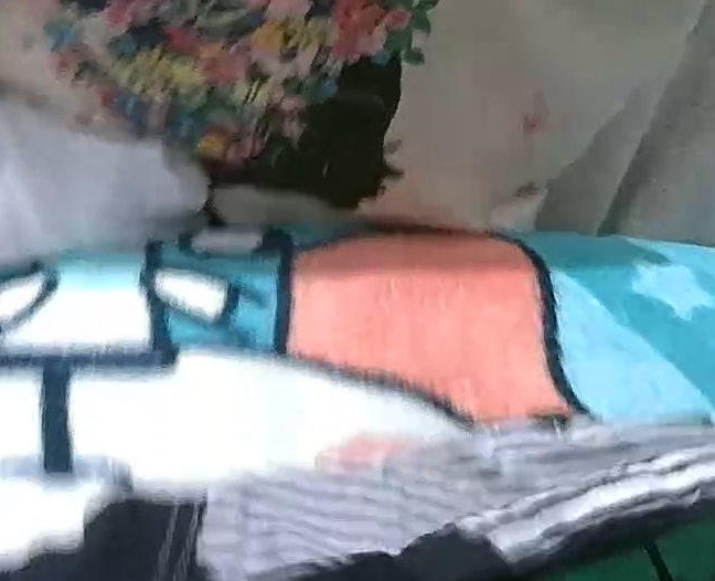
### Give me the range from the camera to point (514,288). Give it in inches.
13.5 inches

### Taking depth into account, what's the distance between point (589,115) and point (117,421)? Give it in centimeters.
26.9 centimeters

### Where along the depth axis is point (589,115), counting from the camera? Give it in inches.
13.0 inches

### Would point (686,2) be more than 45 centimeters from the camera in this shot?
no

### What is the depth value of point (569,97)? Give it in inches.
12.2 inches

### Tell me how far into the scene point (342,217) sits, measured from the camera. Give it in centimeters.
35.4 centimeters

